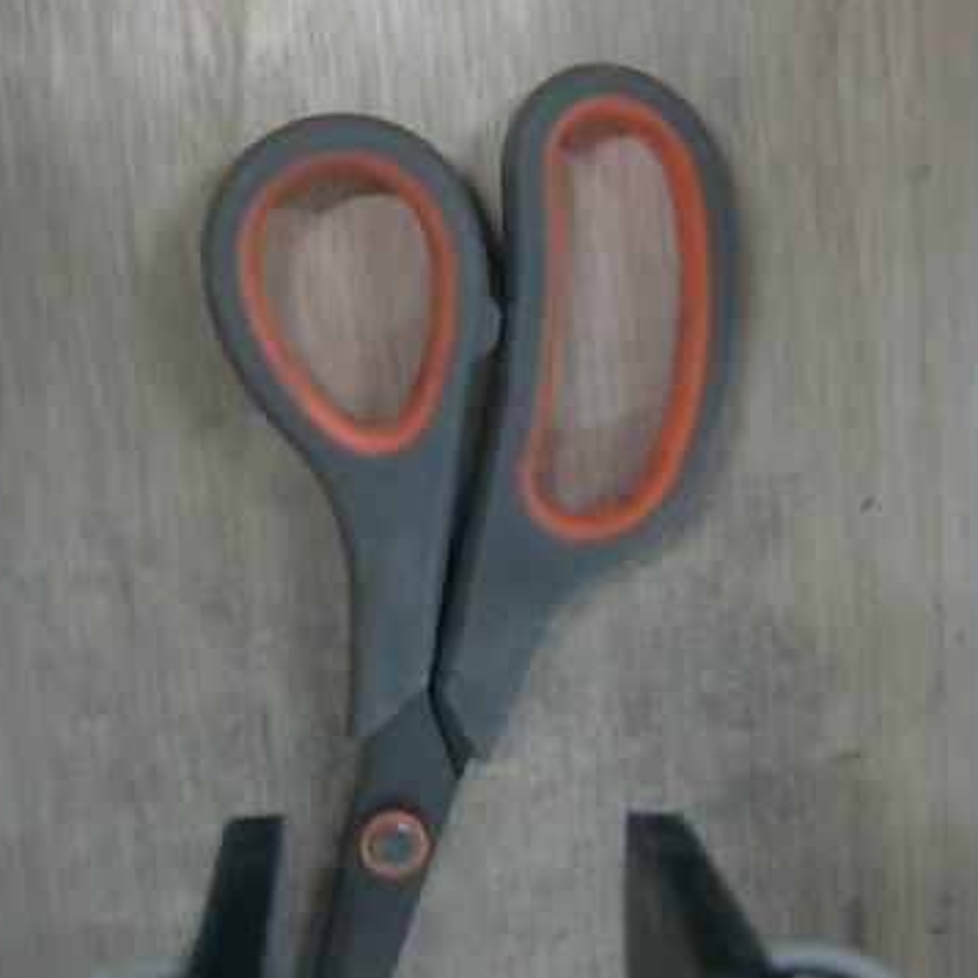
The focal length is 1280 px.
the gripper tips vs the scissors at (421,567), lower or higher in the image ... lower
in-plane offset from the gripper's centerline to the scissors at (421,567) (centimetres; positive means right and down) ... [-0.3, -3.3]
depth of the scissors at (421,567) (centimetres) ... 19.5
